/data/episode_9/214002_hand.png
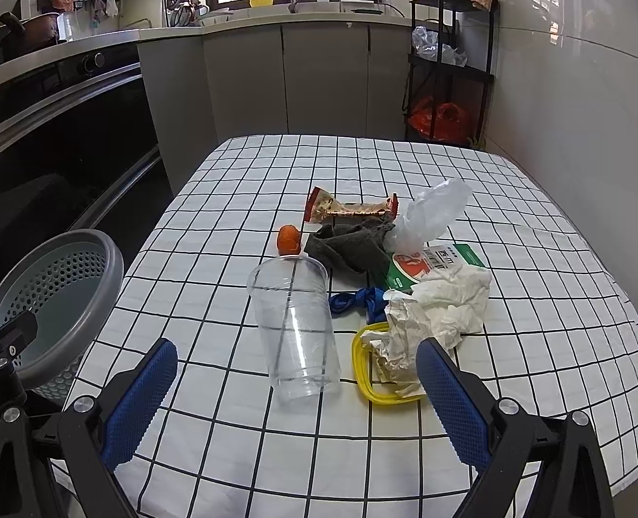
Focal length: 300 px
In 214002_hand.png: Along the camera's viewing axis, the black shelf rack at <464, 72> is 28 inches out.
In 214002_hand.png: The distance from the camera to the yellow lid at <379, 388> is 8 inches.
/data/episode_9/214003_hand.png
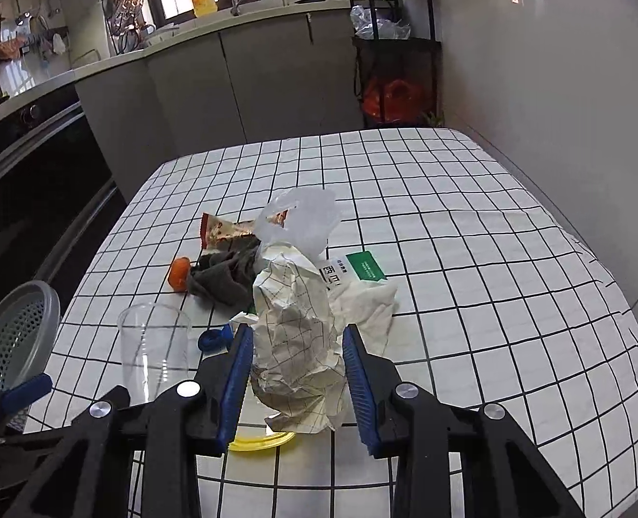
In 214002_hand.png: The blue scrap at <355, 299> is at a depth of 10 inches.
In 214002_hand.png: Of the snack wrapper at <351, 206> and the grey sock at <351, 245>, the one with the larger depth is the snack wrapper.
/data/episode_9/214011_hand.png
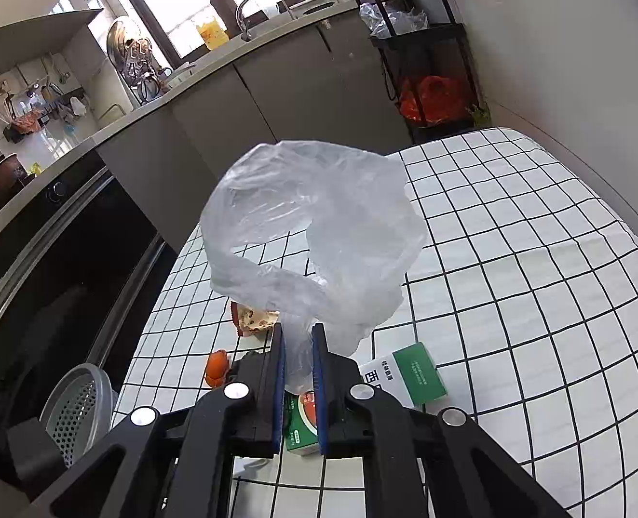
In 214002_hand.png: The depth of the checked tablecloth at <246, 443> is 7 inches.
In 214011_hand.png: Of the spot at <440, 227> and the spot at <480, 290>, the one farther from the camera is the spot at <440, 227>.
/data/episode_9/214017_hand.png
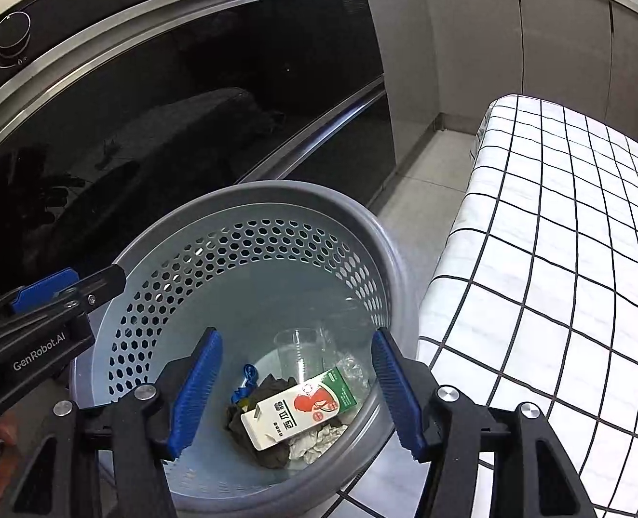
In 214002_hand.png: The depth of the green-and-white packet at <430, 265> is 11 inches.
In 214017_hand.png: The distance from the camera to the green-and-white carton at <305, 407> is 12 inches.
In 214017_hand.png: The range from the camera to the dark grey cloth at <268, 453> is 11 inches.
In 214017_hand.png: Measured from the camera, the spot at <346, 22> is 18 inches away.
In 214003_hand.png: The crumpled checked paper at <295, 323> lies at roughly 4 inches from the camera.
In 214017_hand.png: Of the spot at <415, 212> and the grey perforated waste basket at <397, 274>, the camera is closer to the grey perforated waste basket at <397, 274>.
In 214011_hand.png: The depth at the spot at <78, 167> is 24 inches.
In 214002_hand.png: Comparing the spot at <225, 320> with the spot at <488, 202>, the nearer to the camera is the spot at <225, 320>.
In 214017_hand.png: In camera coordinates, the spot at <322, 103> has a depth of 20 inches.
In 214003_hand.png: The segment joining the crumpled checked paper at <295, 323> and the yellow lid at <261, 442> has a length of 5 inches.
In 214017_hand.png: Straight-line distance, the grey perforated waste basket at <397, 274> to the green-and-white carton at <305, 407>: 8 inches.
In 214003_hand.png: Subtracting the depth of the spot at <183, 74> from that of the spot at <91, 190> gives -12 inches.
